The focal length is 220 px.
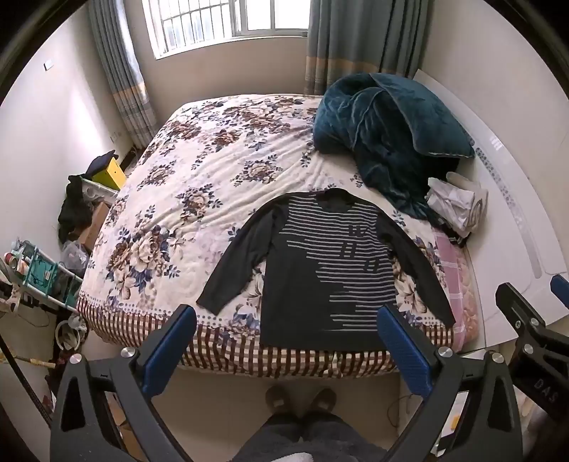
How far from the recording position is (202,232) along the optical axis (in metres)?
0.788

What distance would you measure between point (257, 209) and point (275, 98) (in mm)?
1008

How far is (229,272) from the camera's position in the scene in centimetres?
70.1

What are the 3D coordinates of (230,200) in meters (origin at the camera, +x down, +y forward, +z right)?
(-0.163, 0.870, -0.240)

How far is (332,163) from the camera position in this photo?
1.002 metres

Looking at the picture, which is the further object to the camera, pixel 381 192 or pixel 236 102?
pixel 236 102

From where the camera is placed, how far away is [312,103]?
1.287m

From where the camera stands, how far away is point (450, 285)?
69.1 cm

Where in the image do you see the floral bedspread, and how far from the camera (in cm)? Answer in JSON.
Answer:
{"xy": [185, 185], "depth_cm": 90.7}

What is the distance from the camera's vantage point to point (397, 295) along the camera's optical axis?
67.3 centimetres

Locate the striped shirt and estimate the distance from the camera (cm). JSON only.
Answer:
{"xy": [331, 270], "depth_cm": 71.5}

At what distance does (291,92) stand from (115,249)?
1.694 m

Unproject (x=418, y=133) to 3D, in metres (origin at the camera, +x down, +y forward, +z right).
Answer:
(-0.470, 0.749, 0.568)

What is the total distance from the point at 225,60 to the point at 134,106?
3.079 feet

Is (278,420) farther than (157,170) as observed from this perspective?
No

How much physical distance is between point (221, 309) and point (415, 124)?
1.085m

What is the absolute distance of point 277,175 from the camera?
950mm

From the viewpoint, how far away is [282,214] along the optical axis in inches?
32.80

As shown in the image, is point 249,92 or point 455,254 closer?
point 455,254
